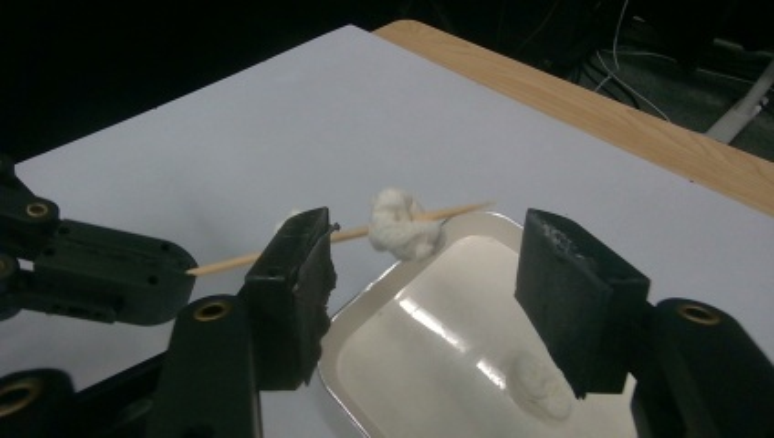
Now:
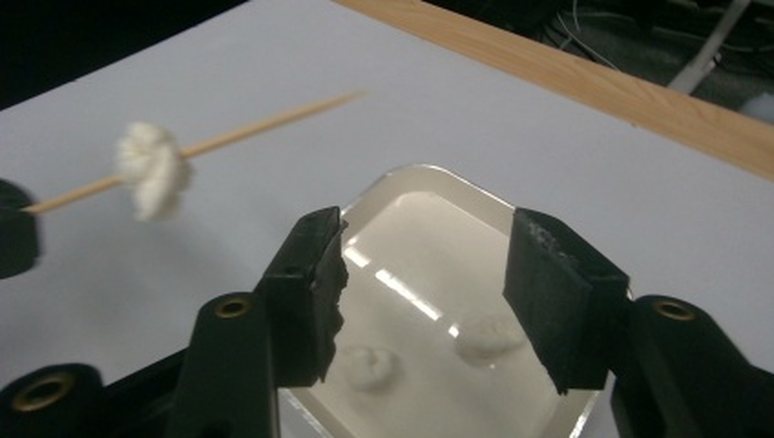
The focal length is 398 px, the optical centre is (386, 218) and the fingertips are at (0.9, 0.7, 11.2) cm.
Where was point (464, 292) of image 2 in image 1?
[506, 330]
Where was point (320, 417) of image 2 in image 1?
out of view
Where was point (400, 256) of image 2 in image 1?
[449, 297]
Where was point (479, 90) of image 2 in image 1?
[534, 137]
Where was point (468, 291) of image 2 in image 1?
[511, 328]
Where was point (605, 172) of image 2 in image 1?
[662, 228]
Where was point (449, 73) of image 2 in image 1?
[505, 119]
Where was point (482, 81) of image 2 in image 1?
[537, 128]
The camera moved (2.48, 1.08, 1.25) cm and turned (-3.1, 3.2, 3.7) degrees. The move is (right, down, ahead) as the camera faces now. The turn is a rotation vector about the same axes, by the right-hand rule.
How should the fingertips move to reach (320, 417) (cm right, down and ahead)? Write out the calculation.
Match in image 1: out of view, so can't triangulate
Estimated depth: about 17.1 cm
Right of the camera = (x - centre x) * depth / focal length = (320 - 386) * 17.1 / 398 = -2.8 cm
Down from the camera = (y - centre y) * depth / focal length = (417 - 218) * 17.1 / 398 = 8.6 cm
From the fingertips = (right, down, depth) - fingertips = (-2.8, 8.6, 17.1) - (0.9, 0.7, 11.2) = (-3.7, 7.9, 5.9) cm
Would the fingertips close on that exact spot? no
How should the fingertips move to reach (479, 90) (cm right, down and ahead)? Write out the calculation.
Match in image 1: (534, 137)
Lens distortion: small
With the camera's turn undone = (534, 137) rotated by (3.1, -3.2, -3.7) degrees = (505, 107)
Disparity in x = 505 - 479 = 26 px
Pixels from centre = 505 - 386 = 119 px
Depth = (focal length * move right - pixels from centre * move ahead) / disparity = (398 * 2.48 - 119 * 1.25) / 26 = (987.04 - 148.75) / 26 = 838.29 / 26 = 32.2 cm
Right of the camera = (x - centre x) * depth / focal length = (479 - 386) * 32.2 / 398 = 7.5 cm
Down from the camera = (y - centre y) * depth / focal length = (90 - 218) * 32.2 / 398 = -10.4 cm
From the fingertips = (right, down, depth) - fingertips = (7.5, -10.4, 32.2) - (0.9, 0.7, 11.2) = (6.6, -11.1, 21.0) cm
Would the fingertips close on that exact spot? no
